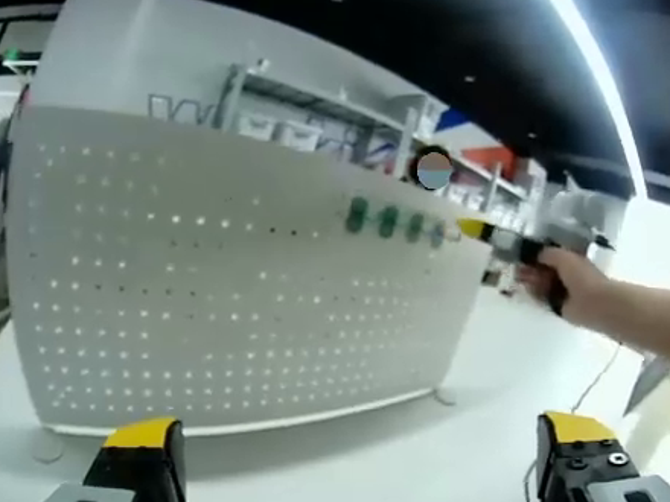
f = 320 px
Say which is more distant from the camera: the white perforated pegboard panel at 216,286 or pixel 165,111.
Pixel 165,111.
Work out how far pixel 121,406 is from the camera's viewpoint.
29.1 cm.
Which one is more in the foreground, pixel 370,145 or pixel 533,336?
Pixel 533,336.
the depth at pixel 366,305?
43.6 cm.
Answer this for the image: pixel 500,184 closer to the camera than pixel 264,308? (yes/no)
No.
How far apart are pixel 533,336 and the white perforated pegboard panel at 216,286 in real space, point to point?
125.2 cm.
